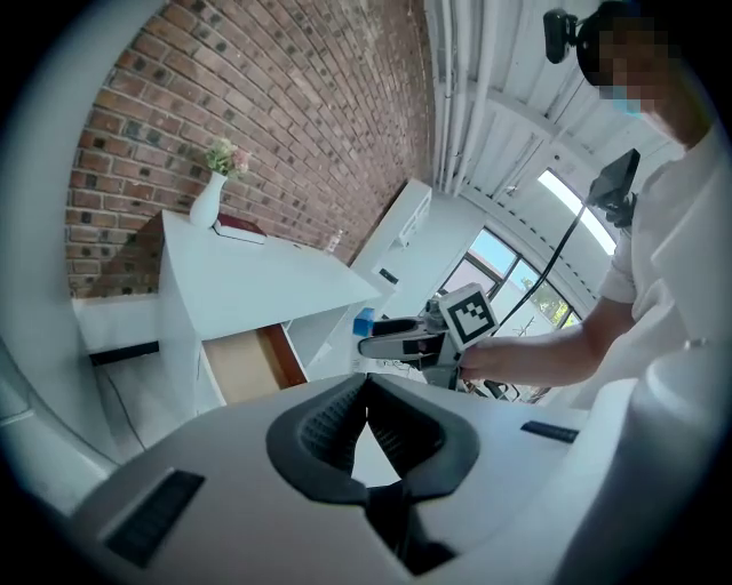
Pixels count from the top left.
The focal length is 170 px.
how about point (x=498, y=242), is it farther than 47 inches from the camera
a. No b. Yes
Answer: b
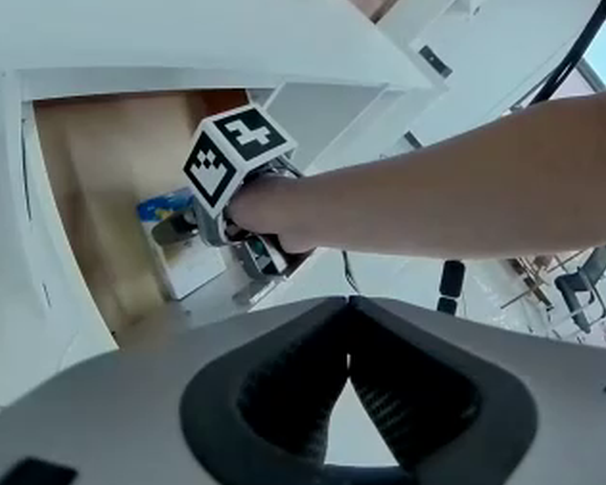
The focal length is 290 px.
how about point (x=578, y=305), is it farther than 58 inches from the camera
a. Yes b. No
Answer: a
